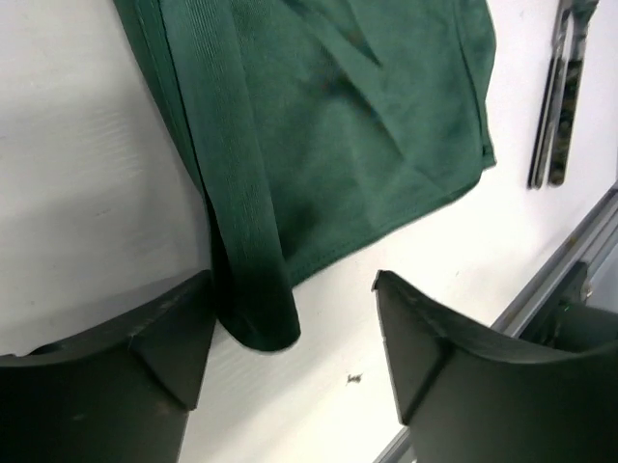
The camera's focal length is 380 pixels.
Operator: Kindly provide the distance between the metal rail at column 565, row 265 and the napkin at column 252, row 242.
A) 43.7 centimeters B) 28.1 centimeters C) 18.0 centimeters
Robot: A) 43.7 centimeters
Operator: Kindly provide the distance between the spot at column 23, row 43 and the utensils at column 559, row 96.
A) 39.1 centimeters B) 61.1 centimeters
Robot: A) 39.1 centimeters
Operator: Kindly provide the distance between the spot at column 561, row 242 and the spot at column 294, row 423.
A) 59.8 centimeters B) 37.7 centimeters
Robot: B) 37.7 centimeters
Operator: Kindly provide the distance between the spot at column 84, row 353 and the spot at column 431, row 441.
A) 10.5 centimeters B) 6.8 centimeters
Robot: B) 6.8 centimeters
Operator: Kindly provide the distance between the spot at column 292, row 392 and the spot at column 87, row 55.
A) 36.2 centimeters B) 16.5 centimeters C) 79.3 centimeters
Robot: B) 16.5 centimeters
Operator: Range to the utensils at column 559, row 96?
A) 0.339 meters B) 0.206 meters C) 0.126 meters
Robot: A) 0.339 meters
